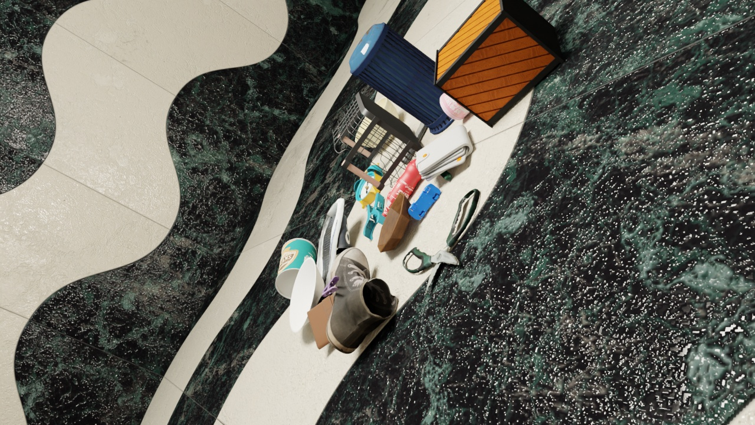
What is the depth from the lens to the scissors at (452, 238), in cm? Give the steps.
Edges: (403, 267), (479, 191)
True size across the view ≈ 18.5 cm
Apparent size = √((479 − 403)² + (267 − 191)²) = 107 px
Focal length ≈ 540 px
Distance = focal length × true size / apparent size = 540 × 18.5 / 107 = 93.4 cm
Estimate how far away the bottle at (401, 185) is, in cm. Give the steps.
Edges: (416, 167), (383, 216)
True size across the view ≈ 12.8 cm
Apparent size = √((416 − 383)² + (216 − 167)²) = 59 px
Distance = focal length × true size / apparent size = 540 × 12.8 / 59 = 117.2 cm
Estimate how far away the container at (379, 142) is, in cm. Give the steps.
Edges: (338, 120), (405, 167)
True size across the view ≈ 19.3 cm
Apparent size = √((405 − 338)² + (167 − 120)²) = 82 px
Distance = focal length × true size / apparent size = 540 × 19.3 / 82 = 127.1 cm
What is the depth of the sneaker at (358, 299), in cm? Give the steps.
Edges: (351, 247), (351, 352)
True size across the view ≈ 19.9 cm
Apparent size = 352 − 247 = 105 px
Distance = focal length × true size / apparent size = 540 × 19.9 / 105 = 102.3 cm
